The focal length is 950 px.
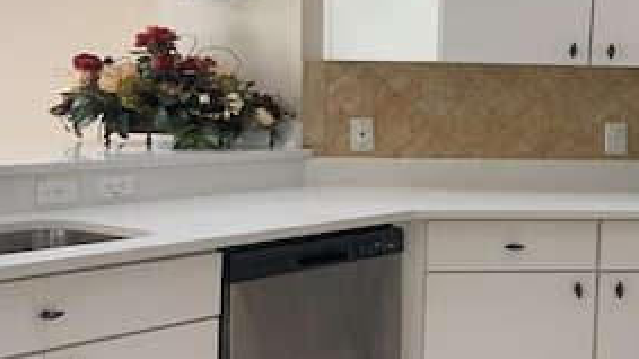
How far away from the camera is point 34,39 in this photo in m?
6.34

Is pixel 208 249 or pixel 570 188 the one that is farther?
pixel 570 188

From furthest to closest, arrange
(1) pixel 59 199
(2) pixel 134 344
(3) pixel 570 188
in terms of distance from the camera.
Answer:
(3) pixel 570 188
(1) pixel 59 199
(2) pixel 134 344

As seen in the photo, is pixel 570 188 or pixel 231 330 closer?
pixel 231 330

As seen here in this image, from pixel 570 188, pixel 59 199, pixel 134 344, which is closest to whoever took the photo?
pixel 134 344

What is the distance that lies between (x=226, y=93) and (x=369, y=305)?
0.91 meters

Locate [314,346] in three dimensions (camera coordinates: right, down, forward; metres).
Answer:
(-0.01, 0.45, 2.56)

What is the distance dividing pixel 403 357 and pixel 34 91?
4.27 metres

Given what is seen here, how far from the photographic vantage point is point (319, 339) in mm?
2571

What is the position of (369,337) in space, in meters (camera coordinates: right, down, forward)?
(0.14, 0.45, 2.71)

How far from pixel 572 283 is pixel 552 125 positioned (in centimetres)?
74

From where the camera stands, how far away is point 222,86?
317cm

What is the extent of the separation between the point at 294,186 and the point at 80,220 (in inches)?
35.7

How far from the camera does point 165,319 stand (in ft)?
7.42

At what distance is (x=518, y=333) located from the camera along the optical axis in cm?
284

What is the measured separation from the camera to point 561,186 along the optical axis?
333 cm

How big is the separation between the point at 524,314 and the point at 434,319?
0.28 m

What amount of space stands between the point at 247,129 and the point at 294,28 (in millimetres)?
385

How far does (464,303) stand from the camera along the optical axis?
2833mm

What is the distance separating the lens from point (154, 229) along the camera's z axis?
2417mm

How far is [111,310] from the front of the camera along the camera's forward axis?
2163 millimetres

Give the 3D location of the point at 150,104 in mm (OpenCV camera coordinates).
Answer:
(-530, -238, 3103)

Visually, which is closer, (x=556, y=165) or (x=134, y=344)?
(x=134, y=344)
